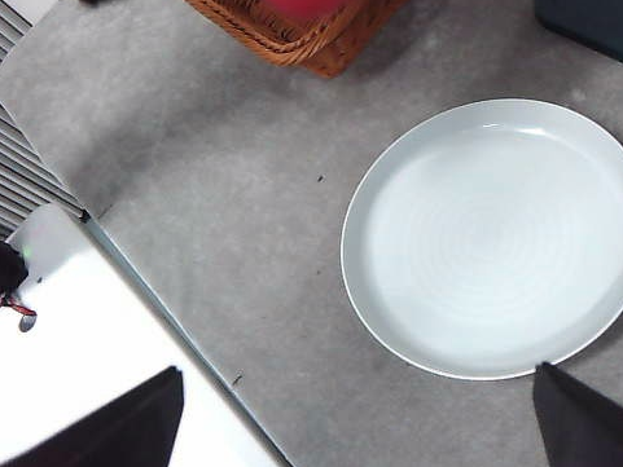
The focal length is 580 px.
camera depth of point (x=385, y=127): 17 inches
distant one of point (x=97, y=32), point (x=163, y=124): point (x=97, y=32)
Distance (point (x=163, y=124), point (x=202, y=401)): 11 inches
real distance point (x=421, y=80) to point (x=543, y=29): 4 inches
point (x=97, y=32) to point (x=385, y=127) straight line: 16 inches
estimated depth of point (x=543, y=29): 16 inches
